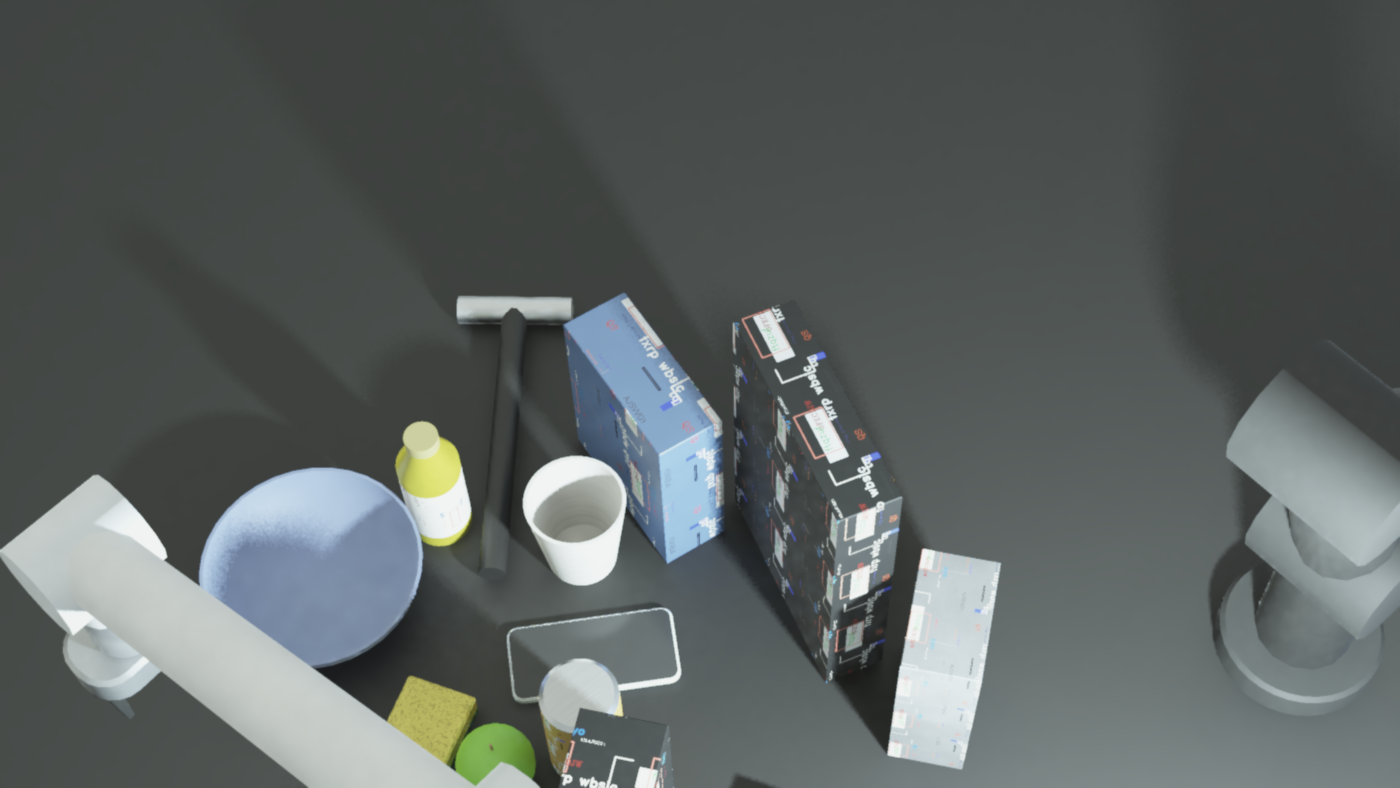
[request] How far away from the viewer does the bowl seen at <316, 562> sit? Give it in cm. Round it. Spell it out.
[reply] one hundred ninety-two centimetres
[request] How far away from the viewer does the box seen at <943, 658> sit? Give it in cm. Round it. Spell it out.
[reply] one hundred sixty-seven centimetres
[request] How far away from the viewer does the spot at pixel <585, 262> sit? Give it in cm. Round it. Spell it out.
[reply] two hundred ten centimetres
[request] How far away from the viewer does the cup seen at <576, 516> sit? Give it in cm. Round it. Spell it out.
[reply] one hundred ninety-three centimetres
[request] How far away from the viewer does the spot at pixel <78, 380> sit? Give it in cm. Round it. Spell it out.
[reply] two hundred four centimetres
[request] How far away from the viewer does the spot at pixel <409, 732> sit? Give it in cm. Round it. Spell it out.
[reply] one hundred eighty-one centimetres
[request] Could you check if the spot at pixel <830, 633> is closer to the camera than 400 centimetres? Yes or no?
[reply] yes
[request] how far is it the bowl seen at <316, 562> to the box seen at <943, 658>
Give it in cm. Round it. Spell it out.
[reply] sixty centimetres
